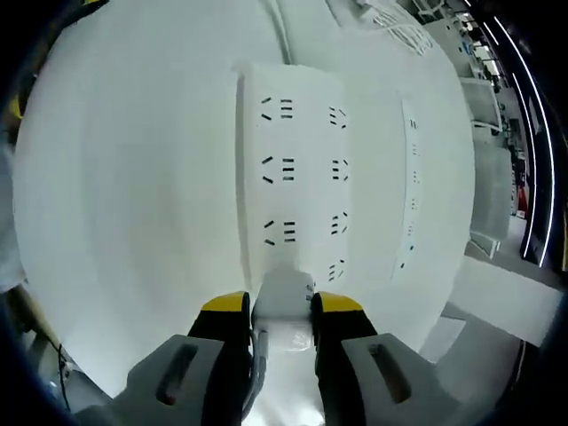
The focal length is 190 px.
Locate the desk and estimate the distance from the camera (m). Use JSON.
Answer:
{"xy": [133, 195], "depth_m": 0.118}

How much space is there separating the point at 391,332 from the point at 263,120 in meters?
0.46

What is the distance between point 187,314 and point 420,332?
729mm

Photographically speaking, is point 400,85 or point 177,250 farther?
point 400,85

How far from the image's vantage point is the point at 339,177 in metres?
0.14

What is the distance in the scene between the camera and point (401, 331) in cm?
33.3

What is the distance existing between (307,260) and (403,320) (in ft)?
1.26

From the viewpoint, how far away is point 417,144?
0.740 ft

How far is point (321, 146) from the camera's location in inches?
5.21

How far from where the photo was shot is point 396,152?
20.7cm

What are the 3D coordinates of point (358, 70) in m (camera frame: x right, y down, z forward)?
(0.095, -0.176, 0.170)

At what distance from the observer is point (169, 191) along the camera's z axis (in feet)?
0.42

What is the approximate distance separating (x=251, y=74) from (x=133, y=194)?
13.5 cm

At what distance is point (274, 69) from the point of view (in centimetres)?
11.5

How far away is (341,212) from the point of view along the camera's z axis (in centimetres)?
15.0

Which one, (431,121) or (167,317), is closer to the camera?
(167,317)

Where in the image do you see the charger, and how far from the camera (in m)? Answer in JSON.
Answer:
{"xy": [284, 307], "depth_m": 0.091}

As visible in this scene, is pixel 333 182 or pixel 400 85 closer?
pixel 333 182

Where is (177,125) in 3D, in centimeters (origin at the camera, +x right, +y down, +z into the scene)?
(-8.4, -7.0, 12.2)
